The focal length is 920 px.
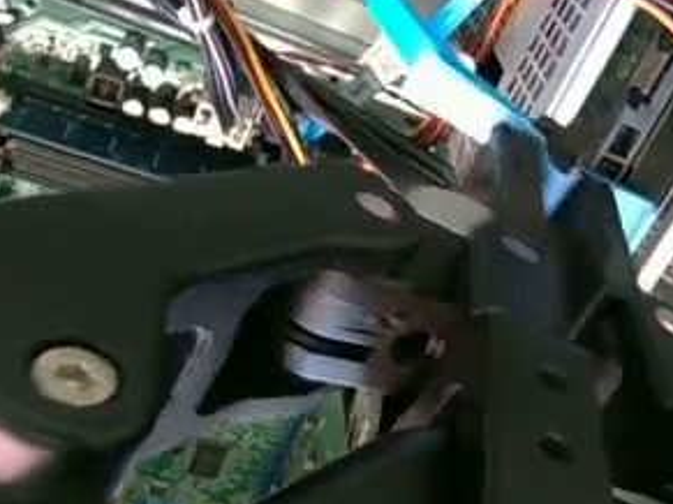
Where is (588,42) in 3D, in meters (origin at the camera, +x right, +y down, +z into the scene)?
(0.058, -0.049, 0.207)

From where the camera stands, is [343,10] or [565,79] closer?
[565,79]

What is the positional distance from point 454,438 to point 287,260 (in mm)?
26

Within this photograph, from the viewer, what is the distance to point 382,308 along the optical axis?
4.32 inches

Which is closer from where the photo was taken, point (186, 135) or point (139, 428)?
point (139, 428)

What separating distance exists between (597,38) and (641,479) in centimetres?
12.8

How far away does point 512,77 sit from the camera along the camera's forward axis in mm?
250

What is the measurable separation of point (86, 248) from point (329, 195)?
1.32 inches

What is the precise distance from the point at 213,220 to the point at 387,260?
0.072 feet

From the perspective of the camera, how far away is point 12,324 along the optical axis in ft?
0.249

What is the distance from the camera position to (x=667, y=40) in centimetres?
19.0

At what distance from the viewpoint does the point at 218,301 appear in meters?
0.093

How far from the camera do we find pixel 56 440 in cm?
6.9

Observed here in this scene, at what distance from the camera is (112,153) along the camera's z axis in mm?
332

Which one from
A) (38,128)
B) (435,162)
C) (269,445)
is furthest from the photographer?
(269,445)

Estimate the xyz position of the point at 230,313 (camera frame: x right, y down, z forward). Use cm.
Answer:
(-1.1, 0.6, 9.7)

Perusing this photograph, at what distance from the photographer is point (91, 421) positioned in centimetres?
7.1

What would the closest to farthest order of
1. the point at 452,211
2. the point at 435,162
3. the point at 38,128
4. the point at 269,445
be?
the point at 452,211 < the point at 435,162 < the point at 38,128 < the point at 269,445

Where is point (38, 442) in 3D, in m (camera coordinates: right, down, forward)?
(-0.021, 0.014, 0.069)

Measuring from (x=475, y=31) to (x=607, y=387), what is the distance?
0.606 ft

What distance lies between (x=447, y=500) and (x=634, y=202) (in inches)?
5.71

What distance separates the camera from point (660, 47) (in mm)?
195
